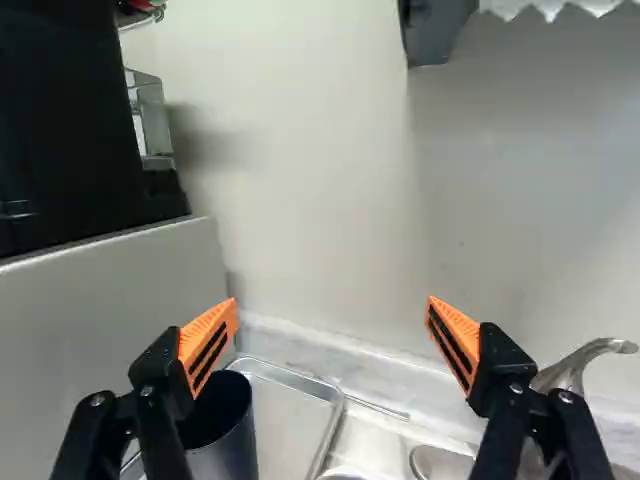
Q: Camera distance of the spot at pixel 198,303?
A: 38 centimetres
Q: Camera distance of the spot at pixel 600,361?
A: 31 centimetres
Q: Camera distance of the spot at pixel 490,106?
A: 28 centimetres
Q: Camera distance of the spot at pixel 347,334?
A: 45 centimetres
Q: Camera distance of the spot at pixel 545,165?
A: 28 centimetres
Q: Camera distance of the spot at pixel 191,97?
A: 42 centimetres
